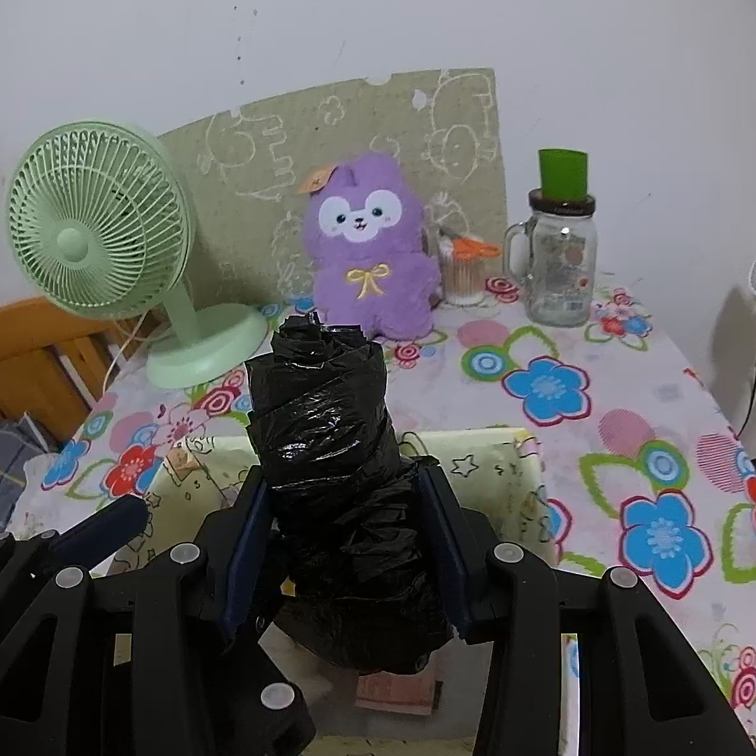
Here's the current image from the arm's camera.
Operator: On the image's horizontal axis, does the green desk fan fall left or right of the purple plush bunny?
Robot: Left.
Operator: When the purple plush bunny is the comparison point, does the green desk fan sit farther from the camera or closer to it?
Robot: Closer.
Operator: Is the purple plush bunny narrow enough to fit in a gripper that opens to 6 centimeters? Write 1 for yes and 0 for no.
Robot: 0
